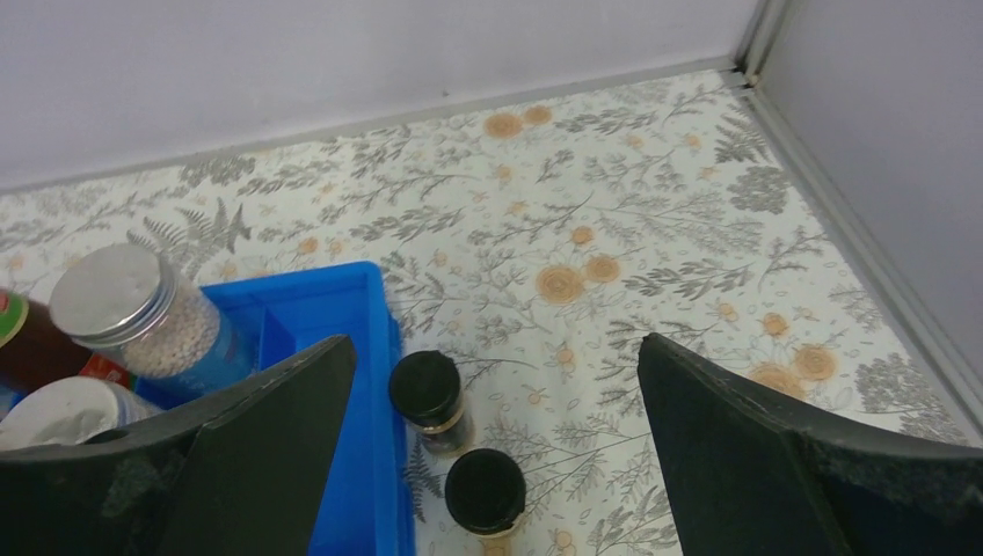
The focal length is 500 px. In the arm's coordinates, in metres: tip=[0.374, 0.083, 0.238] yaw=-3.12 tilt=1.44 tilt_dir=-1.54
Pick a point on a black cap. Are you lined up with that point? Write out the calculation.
Black cap: at (486, 481)
Where the gripper would land if lowered vertically: (513, 453)
Offset right in the image ≈ -0.013 m
Offset up in the image ≈ -0.013 m
Image right, in the arm's axes = (cos(yaw), sin(yaw)) = (cos(-3.12), sin(-3.12)) = (-1.000, -0.022)
Image up, in the arm's axes = (-sin(yaw), cos(yaw)) = (0.022, -1.000)
Move = offset right · image right + offset up · image up = -0.013 · (-1.000, -0.022) + (-0.013) · (0.022, -1.000) = (0.013, 0.013) m
Target = tip + move = (0.374, 0.083) + (0.013, 0.013) = (0.387, 0.096) m
Length of the move = √(0.013² + 0.013²) = 0.018 m
Lined up (within 0.02 m)? 0.018 < 0.02, so yes
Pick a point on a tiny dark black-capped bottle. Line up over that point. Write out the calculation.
Tiny dark black-capped bottle: at (424, 381)
Where the gripper would land if lowered vertically: (513, 453)
Offset right in the image ≈ -0.048 m
Offset up in the image ≈ 0.039 m
Image right, in the arm's axes = (cos(yaw), sin(yaw)) = (cos(-3.12), sin(-3.12)) = (-1.000, -0.022)
Image up, in the arm's axes = (-sin(yaw), cos(yaw)) = (0.022, -1.000)
Move = offset right · image right + offset up · image up = -0.048 · (-1.000, -0.022) + 0.039 · (0.022, -1.000) = (0.049, -0.038) m
Target = tip + move = (0.374, 0.083) + (0.049, -0.038) = (0.423, 0.045) m
Length of the move = √(0.049² + (-0.038)²) = 0.062 m
Lined up to begin with (within 0.02 m)? 0.062 ≥ 0.02, so no
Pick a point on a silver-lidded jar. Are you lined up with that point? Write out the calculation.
Silver-lidded jar: at (131, 309)
Where the gripper would land if lowered vertically: (513, 453)
Offset right in the image ≈ -0.192 m
Offset up in the image ≈ 0.060 m
Image right, in the arm's axes = (cos(yaw), sin(yaw)) = (cos(-3.12), sin(-3.12)) = (-1.000, -0.022)
Image up, in the arm's axes = (-sin(yaw), cos(yaw)) = (0.022, -1.000)
Move = offset right · image right + offset up · image up = -0.192 · (-1.000, -0.022) + 0.060 · (0.022, -1.000) = (0.193, -0.056) m
Target = tip + move = (0.374, 0.083) + (0.193, -0.056) = (0.567, 0.027) m
Length of the move = √(0.193² + (-0.056)²) = 0.201 m
Lined up (within 0.02 m)? 0.201 ≥ 0.02, so no
